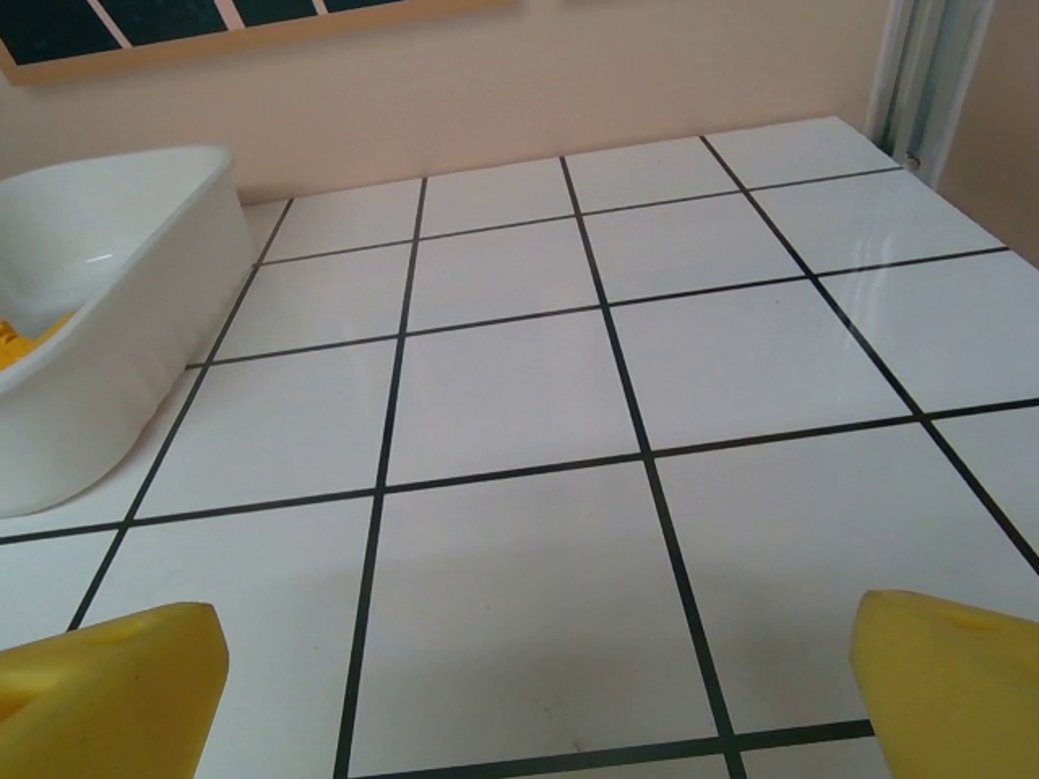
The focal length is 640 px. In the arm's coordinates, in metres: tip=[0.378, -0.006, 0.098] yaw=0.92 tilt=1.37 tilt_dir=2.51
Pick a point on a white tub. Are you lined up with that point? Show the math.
White tub: at (168, 226)
Spot straight below the gripper: below the picture
Offset right in the picture: about -0.165 m
Offset up in the picture: about 0.224 m
Picture right, in the arm's axes = (cos(yaw), sin(yaw)) = (cos(0.92), sin(0.92)) = (0.606, 0.796)
Picture up, in the arm's axes = (-sin(yaw), cos(yaw)) = (-0.796, 0.606)
Move = offset right * picture right + offset up * picture up = -0.165 * (0.606, 0.796) + 0.224 * (-0.796, 0.606) = (-0.278, 0.004) m
Goal = tip + move = (0.378, -0.006) + (-0.278, 0.004) = (0.100, -0.002) m
Length of the move = sqrt((-0.278)^2 + 0.004^2) = 0.278 m
Lined up (within 0.02 m)? 0.278 >= 0.02, so no
